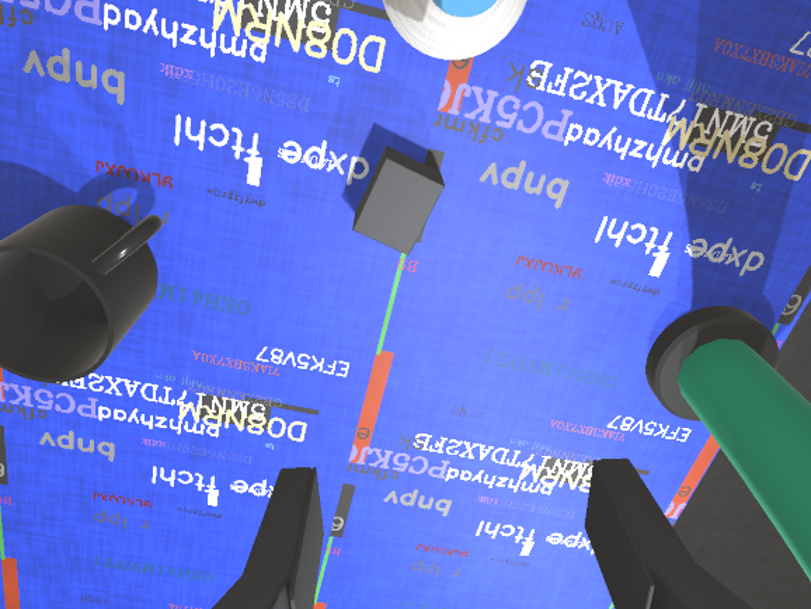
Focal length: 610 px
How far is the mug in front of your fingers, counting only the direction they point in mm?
284 millimeters
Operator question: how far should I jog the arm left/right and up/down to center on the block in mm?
13 millimeters to the left; 4 millimeters up
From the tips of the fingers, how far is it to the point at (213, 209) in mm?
318 millimeters
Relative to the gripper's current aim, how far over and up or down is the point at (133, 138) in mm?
177 millimeters to the left; 35 millimeters up
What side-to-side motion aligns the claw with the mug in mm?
254 millimeters to the left
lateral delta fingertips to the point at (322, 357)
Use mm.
69 millimeters to the left
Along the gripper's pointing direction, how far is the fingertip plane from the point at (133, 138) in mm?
287 millimeters
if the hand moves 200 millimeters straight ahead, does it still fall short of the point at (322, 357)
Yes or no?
yes
